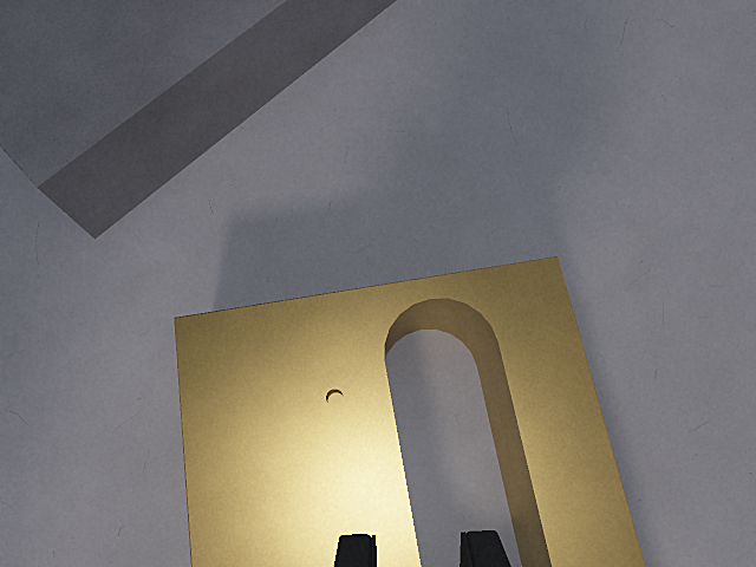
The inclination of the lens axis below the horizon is 72°.
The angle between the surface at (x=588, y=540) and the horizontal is 0°.
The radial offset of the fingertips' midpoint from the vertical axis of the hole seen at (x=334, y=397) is 51 mm.
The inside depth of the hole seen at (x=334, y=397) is 9 mm.
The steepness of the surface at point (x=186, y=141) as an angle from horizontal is 90°.
